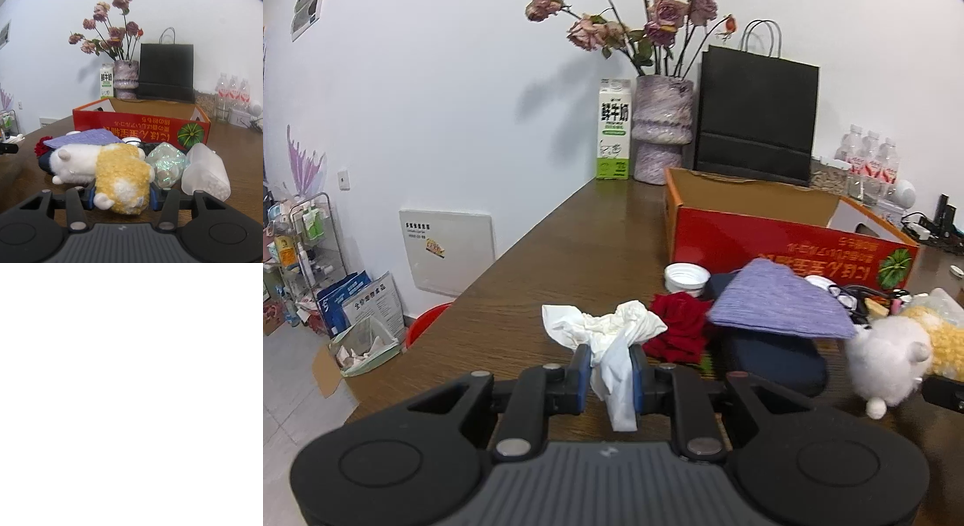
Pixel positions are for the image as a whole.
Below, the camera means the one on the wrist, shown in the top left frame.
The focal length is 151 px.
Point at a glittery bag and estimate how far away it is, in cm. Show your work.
Position in the image: (167, 164)
Edge pixels: (152, 150), (179, 179)
Size in pixels = √((179 − 152)² + (179 − 150)²) = 40 px
Real size ≈ 5.4 cm
Distance from the camera = focal length × real size / size in pixels = 151 × 5.4 / 40 = 20.4 cm
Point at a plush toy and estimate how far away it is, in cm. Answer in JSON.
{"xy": [114, 172], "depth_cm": 12.3}
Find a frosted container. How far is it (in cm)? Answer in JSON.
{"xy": [207, 174], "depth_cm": 15.7}
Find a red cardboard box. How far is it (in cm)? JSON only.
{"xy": [143, 129], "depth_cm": 33.0}
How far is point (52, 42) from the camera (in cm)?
87.9
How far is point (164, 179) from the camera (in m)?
0.18
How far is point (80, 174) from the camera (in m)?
0.15
